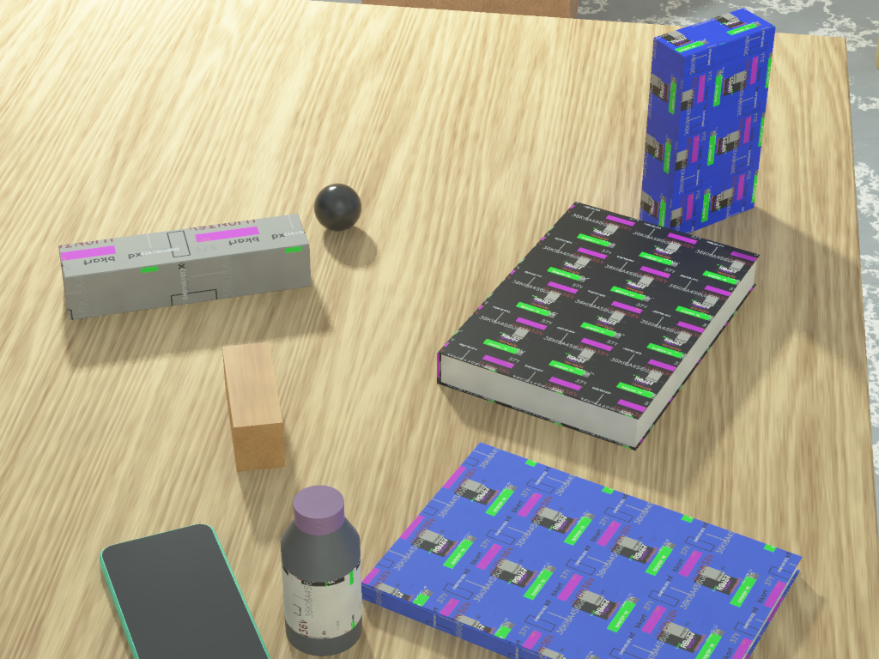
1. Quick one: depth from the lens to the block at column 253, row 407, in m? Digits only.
1.32
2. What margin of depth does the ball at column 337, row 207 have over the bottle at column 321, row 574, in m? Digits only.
0.40
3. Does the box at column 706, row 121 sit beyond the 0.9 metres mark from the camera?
Yes.
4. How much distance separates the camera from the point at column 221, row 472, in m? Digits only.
1.32
